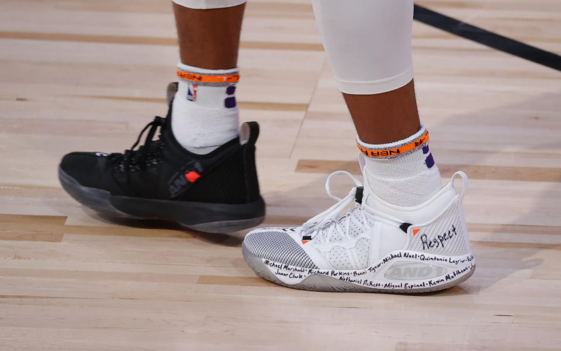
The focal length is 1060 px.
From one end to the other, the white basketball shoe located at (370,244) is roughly 1.0 feet.
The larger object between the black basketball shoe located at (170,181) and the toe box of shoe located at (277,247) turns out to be the black basketball shoe.
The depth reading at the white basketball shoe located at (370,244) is 4.7 feet.
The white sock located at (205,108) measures 0.3 feet across.
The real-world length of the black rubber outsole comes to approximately 1.0 feet.
